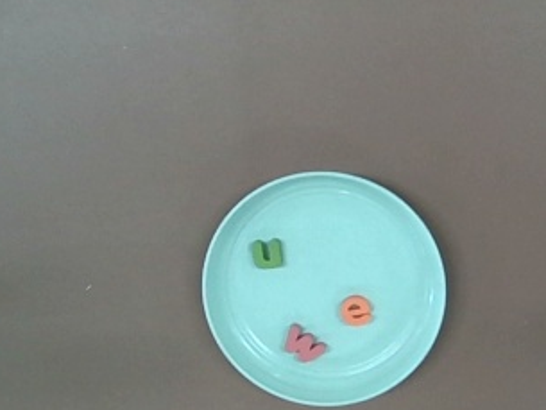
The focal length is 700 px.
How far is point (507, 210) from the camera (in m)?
0.567
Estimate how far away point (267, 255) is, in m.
0.579
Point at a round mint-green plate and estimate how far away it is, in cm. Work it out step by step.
Location: (349, 235)
Opposite edges: (203, 289), (444, 289)
Size in the image = 444 − 203 = 241 px
Actual size ≈ 19.8 cm
Depth = focal length × actual size ÷ size in the image = 700 × 19.8 ÷ 241 = 57.5 cm
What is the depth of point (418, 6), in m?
0.541
